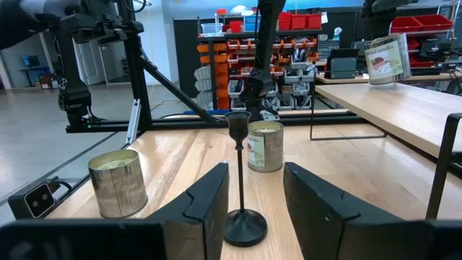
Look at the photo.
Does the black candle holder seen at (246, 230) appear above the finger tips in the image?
No

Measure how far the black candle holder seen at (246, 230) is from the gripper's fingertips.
Around 23.5 centimetres

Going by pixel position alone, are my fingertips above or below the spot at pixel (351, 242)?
Above

